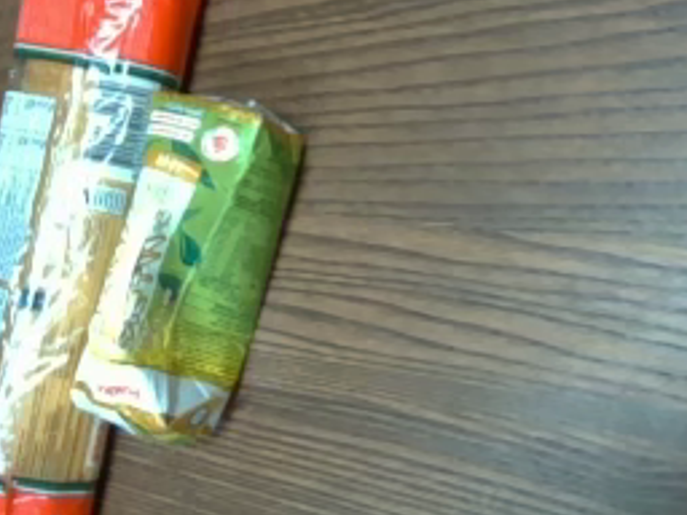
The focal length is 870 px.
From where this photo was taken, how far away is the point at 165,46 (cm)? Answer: 37.4 cm
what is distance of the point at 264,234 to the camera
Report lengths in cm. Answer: 35.1 cm
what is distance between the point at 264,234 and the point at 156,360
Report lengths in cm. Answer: 6.5 cm
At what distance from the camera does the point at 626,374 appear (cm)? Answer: 30.0 cm
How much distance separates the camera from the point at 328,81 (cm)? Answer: 36.3 cm
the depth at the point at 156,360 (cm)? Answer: 33.4 cm
